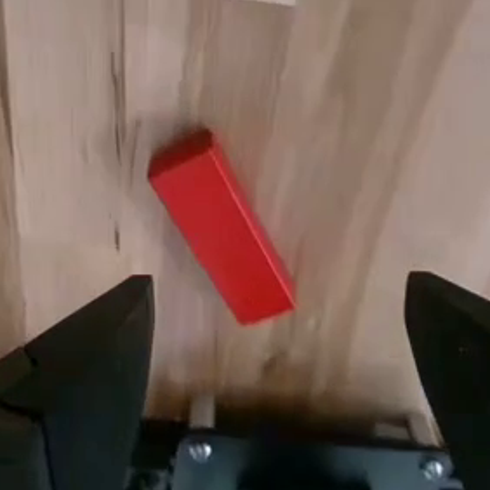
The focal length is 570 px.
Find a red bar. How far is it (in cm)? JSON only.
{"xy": [193, 181], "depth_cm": 19.1}
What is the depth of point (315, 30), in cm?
17.8
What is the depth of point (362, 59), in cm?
18.3
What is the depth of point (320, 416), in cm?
27.9
